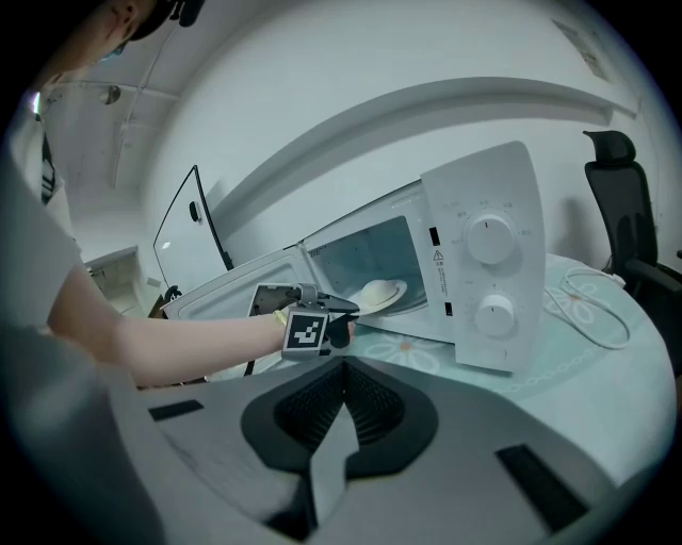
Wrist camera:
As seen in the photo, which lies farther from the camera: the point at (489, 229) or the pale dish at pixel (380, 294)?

The pale dish at pixel (380, 294).

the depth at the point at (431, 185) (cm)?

Approximately 12.7 cm.

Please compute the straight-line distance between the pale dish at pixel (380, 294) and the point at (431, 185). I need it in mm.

Approximately 246 mm.

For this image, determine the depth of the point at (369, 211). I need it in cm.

Approximately 22.3 cm.

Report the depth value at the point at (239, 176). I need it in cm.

Approximately 72.9 cm.

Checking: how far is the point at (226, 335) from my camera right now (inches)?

Approximately 6.3 in.

